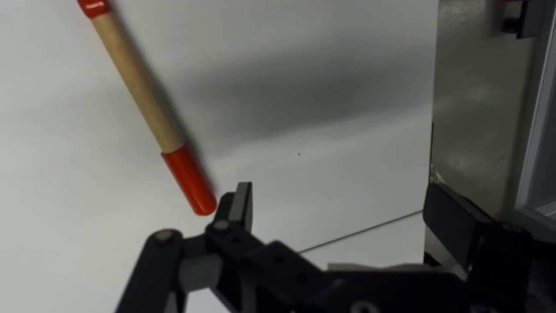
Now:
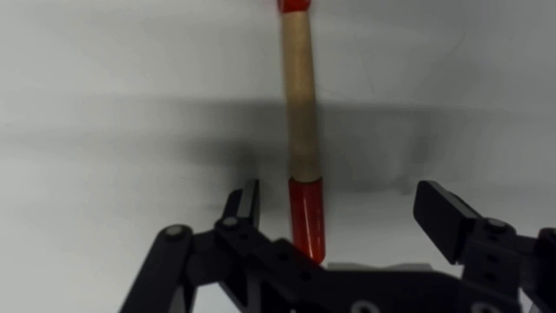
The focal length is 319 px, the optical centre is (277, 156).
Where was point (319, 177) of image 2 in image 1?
[184, 143]
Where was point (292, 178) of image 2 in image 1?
[162, 152]
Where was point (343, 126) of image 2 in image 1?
[194, 96]
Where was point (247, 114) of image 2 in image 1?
[103, 111]
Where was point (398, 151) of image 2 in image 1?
[253, 103]
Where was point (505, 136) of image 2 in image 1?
[346, 63]
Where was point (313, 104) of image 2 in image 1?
[154, 87]
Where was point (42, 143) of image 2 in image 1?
out of view
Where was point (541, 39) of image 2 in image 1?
out of view
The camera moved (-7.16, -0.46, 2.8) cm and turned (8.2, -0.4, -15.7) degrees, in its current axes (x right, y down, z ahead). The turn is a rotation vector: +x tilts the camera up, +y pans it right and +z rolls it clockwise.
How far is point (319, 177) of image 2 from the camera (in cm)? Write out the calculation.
Same point in image 1: (184, 143)
Lens distortion: small
Without the rotation = (184, 143) rotated by (-8.2, 0.4, 15.7) degrees = (187, 164)
Parallax in x = 187 - 319 = -132 px
Pixels from centre = 187 - 277 = -90 px
Depth = (focal length · move right - pixels from centre · move ahead) / parallax = (319 · (-7.16) - (-90) · 2.8) / (-132) = (-2284.04 - (-252)) / (-132) = -2032.04 / (-132) = 15.4 cm
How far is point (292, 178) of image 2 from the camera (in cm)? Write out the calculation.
Same point in image 1: (162, 152)
Lens distortion: small
Without the rotation = (162, 152) rotated by (-8.2, 0.4, 15.7) degrees = (163, 166)
Parallax in x = 163 - 292 = -129 px
Pixels from centre = 163 - 277 = -114 px
Depth = (focal length · move right - pixels from centre · move ahead) / parallax = (319 · (-7.16) - (-114) · 2.8) / (-129) = (-2284.04 - (-319.2)) / (-129) = -1964.84 / (-129) = 15.2 cm
